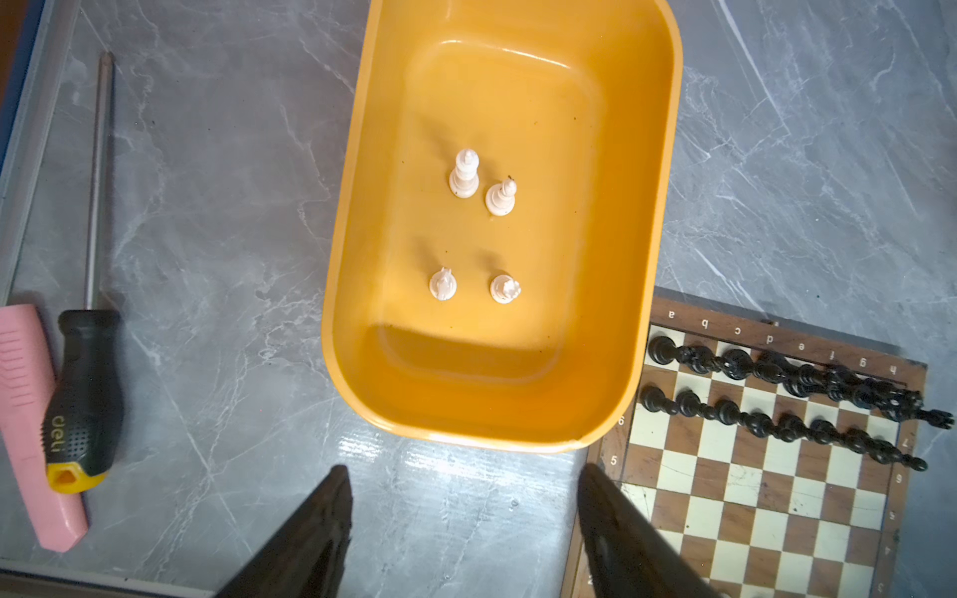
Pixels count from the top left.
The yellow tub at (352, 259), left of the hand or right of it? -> Left.
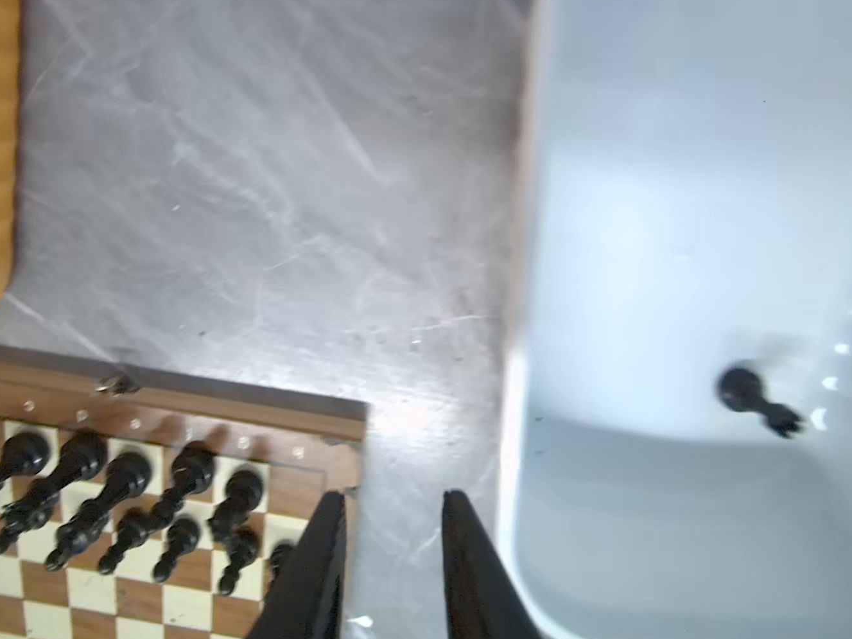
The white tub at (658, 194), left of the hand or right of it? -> Right.
